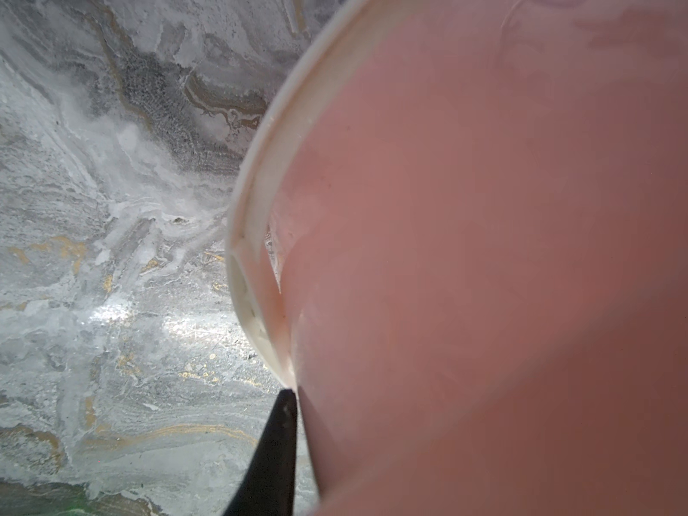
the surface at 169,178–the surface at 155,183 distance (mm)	9
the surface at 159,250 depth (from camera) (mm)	179
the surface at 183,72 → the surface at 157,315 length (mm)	148
